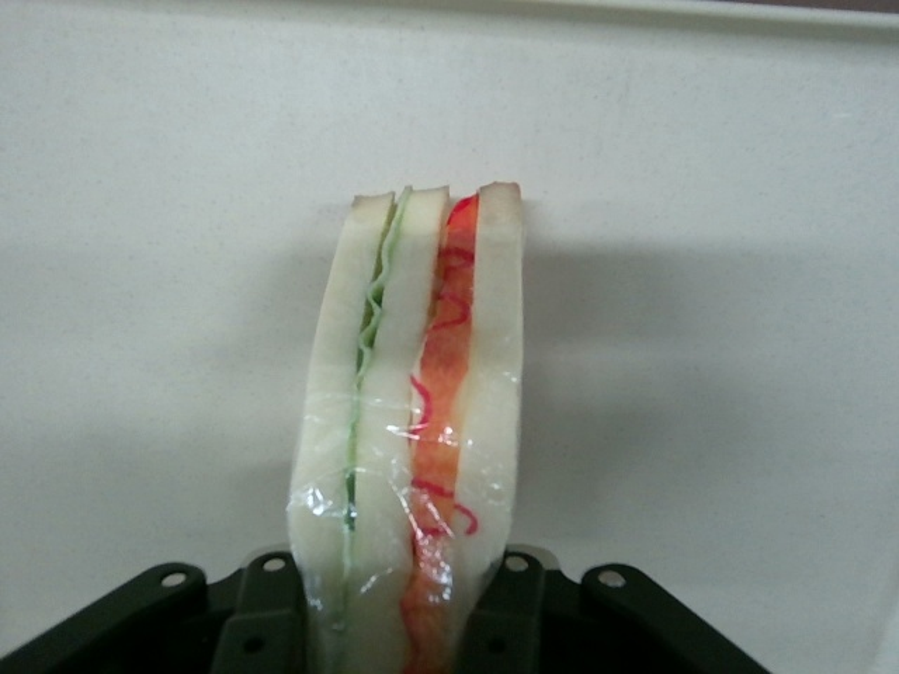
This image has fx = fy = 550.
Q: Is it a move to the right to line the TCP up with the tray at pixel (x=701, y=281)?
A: yep
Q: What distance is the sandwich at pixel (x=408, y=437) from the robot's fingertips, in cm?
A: 6.3 centimeters
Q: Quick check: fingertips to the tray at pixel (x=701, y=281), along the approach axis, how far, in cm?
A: 2.2 centimeters
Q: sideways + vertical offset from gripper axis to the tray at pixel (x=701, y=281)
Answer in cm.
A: right by 9.2 centimeters and up by 7.0 centimeters
